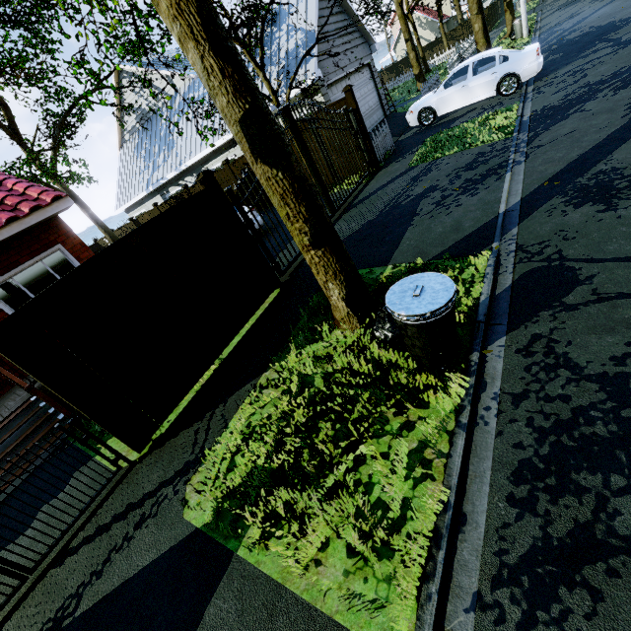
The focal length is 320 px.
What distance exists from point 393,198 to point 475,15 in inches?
478

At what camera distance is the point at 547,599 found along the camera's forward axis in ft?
6.12

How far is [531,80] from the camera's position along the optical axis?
1124cm

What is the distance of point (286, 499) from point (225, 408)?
6.20 ft

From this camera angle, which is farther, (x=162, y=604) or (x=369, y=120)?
(x=369, y=120)

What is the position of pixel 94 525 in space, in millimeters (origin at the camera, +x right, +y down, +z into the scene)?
(-2757, 2622, 3930)

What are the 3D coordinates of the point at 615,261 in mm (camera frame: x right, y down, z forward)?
(3319, -594, 3488)

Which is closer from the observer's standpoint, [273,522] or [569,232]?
[273,522]

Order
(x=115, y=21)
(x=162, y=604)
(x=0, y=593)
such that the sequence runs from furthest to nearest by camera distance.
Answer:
(x=115, y=21), (x=0, y=593), (x=162, y=604)

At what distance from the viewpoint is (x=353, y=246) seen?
22.5 feet

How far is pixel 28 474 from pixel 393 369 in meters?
6.58

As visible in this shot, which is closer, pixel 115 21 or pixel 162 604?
pixel 162 604

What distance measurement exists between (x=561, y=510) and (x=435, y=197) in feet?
20.7

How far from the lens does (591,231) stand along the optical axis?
4031 mm

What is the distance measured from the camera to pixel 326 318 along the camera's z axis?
5051 millimetres

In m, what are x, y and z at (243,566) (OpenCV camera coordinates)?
(-0.63, 2.18, 2.74)

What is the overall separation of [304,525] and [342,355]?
1900mm

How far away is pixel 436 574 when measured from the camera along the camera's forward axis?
2.15 metres

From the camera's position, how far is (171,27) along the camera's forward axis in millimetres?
2877

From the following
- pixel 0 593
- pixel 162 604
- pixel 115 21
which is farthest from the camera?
pixel 115 21

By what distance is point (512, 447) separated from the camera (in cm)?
258

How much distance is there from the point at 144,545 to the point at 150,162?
2168 centimetres

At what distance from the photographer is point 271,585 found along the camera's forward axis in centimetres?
254
